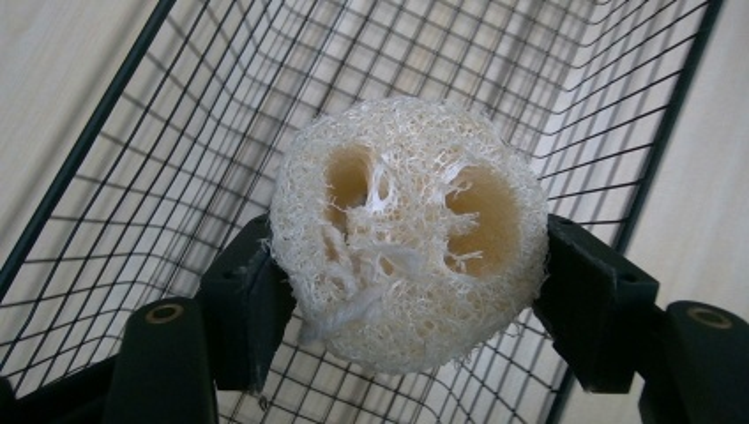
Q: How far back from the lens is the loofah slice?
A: The range from the camera to the loofah slice is 3.1 inches.
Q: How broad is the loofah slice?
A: Side to side, the width of the loofah slice is about 2.3 inches.
